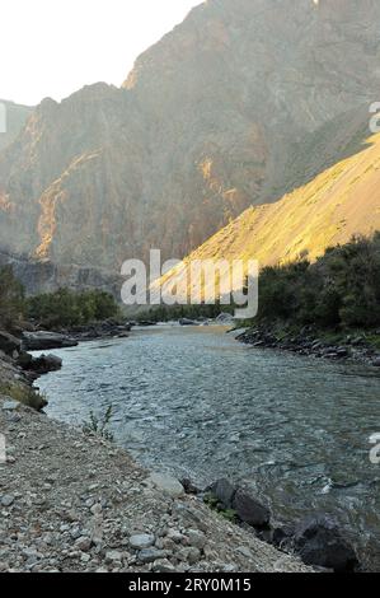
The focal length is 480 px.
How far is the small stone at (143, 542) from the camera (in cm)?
691.8
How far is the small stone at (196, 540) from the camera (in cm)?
720.7
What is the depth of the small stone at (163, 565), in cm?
642.2
